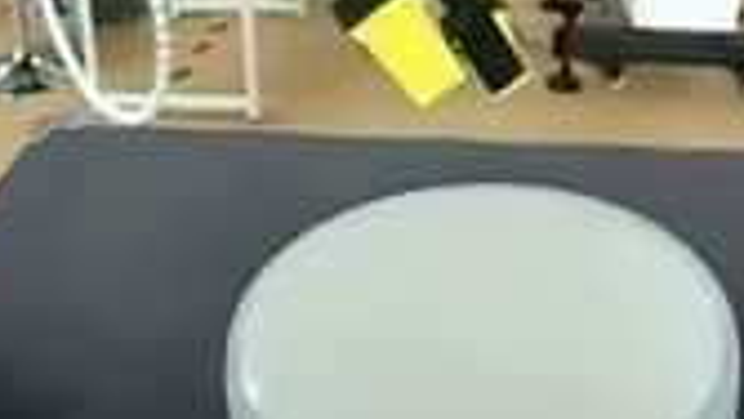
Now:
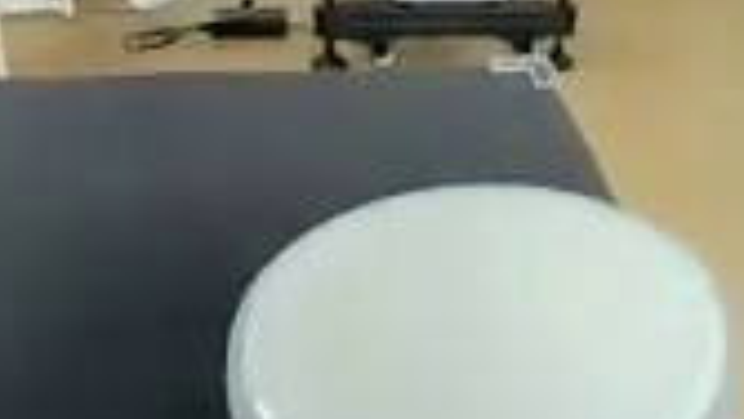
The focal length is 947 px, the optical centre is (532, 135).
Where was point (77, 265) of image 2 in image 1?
hidden
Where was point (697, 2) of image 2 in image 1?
out of view
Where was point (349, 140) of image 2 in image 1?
out of view
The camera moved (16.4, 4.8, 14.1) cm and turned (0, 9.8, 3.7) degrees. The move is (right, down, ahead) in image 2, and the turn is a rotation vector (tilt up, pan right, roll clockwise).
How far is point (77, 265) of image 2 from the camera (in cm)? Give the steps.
In image 1: hidden, so can't triangulate
Depth: about 39.2 cm
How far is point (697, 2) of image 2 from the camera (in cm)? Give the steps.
In image 1: out of view, so can't triangulate
Depth: about 302.8 cm
